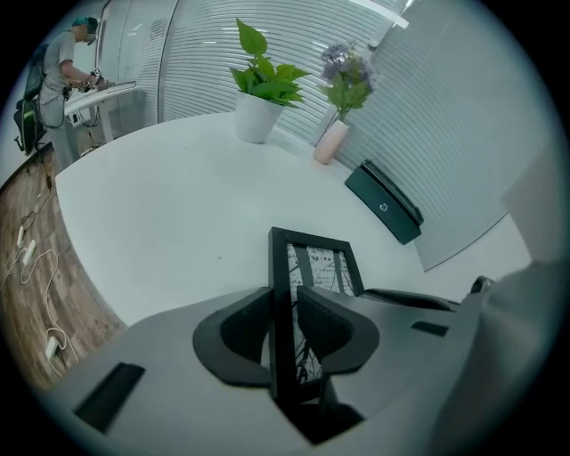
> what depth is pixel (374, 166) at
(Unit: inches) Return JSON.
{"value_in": 15.4}
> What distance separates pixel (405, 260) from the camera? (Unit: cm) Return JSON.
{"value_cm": 25.3}
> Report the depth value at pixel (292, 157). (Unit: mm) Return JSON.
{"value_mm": 304}
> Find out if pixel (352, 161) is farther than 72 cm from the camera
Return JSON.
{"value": false}
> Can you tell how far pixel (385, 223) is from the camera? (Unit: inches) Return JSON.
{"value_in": 11.8}
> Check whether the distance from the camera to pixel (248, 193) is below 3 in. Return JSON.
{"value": false}
